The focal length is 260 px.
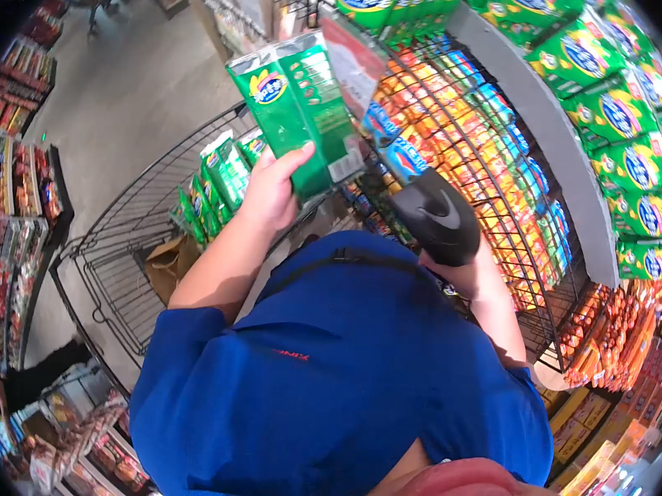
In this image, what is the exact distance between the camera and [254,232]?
28.4 cm

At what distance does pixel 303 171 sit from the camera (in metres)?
0.29

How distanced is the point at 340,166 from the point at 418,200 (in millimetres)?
114

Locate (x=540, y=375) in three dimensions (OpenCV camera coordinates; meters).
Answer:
(0.502, 0.296, 0.391)

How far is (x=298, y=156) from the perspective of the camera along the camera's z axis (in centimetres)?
25.9

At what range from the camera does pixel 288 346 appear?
182 millimetres

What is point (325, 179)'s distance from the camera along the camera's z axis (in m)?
0.31

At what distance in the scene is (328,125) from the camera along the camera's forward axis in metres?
0.26

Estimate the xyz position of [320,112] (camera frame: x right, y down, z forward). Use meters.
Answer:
(-0.011, -0.149, 0.251)

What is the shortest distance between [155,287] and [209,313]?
584mm

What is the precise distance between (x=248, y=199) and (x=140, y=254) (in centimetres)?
65.8

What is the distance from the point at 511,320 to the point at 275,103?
0.40m

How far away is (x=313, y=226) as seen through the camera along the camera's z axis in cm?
135.8

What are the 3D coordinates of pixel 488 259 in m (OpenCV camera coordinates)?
(0.195, 0.012, 0.273)

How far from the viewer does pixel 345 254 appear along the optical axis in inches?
13.29

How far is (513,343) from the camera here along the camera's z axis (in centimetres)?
28.0
